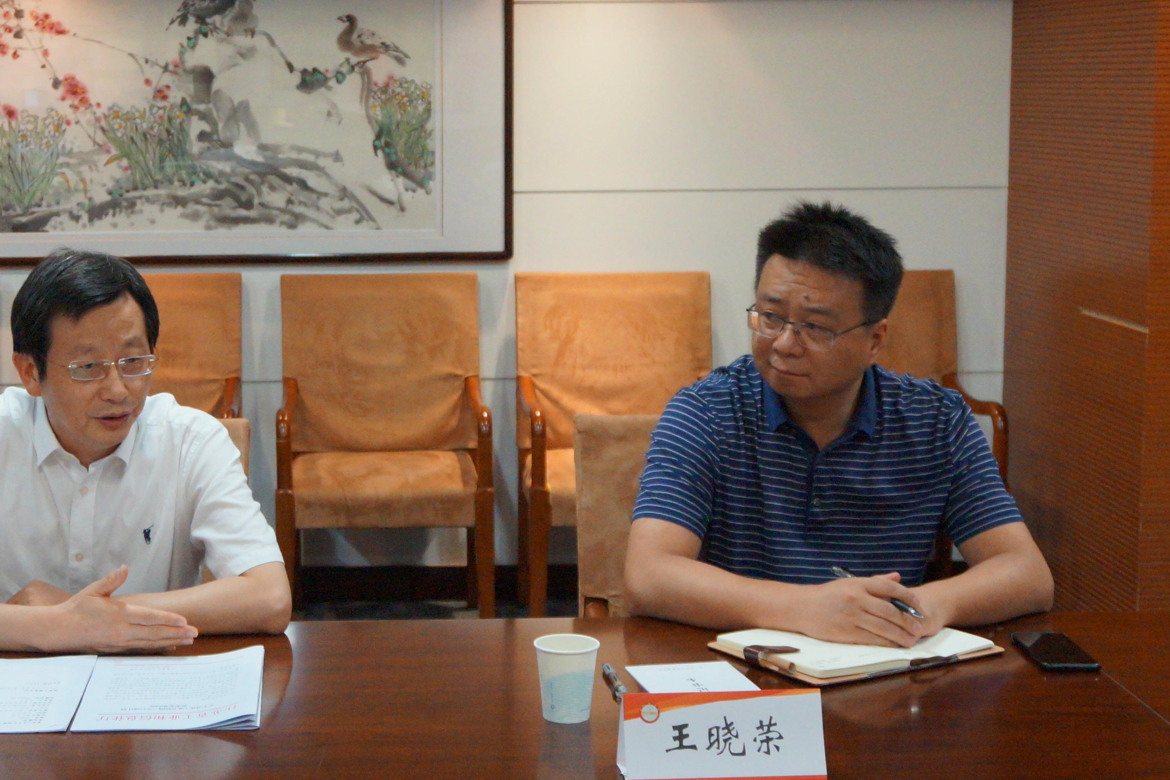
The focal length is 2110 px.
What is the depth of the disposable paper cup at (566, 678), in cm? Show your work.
Edge pixels: (566, 632), (566, 723)
Physical size ≈ 10.0 cm
Size in pixels = 723 − 632 = 91 px
Distance = focal length × physical size ÷ size in pixels = 2110 × 10.0 ÷ 91 = 231.9 cm
